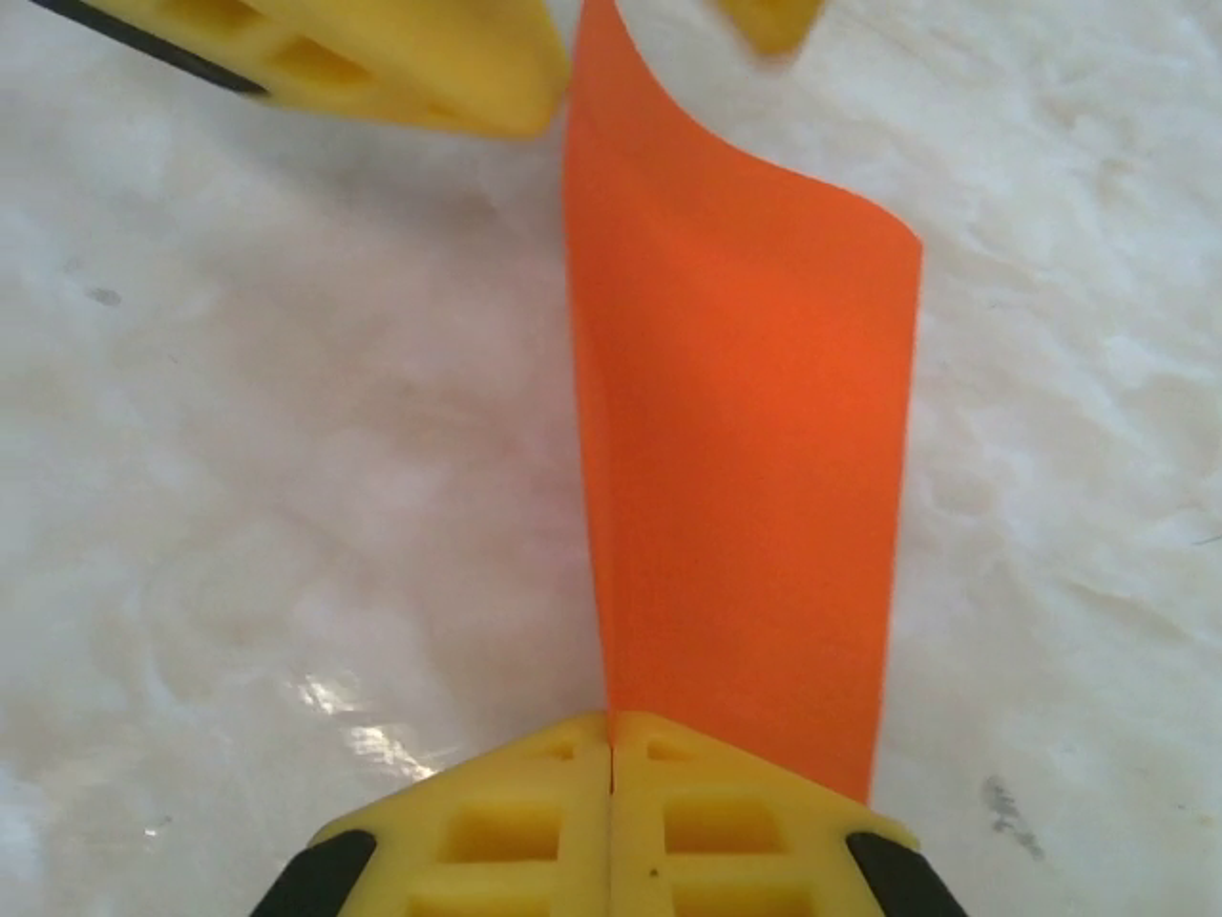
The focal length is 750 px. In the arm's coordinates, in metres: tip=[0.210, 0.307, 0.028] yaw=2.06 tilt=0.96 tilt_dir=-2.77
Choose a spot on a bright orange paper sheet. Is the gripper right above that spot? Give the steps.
Bright orange paper sheet: at (745, 295)
Spot straight below the gripper: (591, 771)
Gap right in the picture ≈ 0.030 m
Gap up in the picture ≈ 0.093 m
Picture right, in the arm's axes = (cos(yaw), sin(yaw)) = (cos(2.06), sin(2.06)) = (-0.470, 0.883)
Picture up, in the arm's axes = (-sin(yaw), cos(yaw)) = (-0.883, -0.470)
Move = gap right × picture right + gap up × picture up = 0.030 × (-0.470, 0.883) + 0.093 × (-0.883, -0.470) = (-0.096, -0.017) m
New position = tip + move = (0.210, 0.307) + (-0.096, -0.017) = (0.114, 0.290) m
Length of the move = √((-0.096)² + (-0.017)²) = 0.097 m
Lined up (within 0.02 m)? 0.097 ≥ 0.02, so no
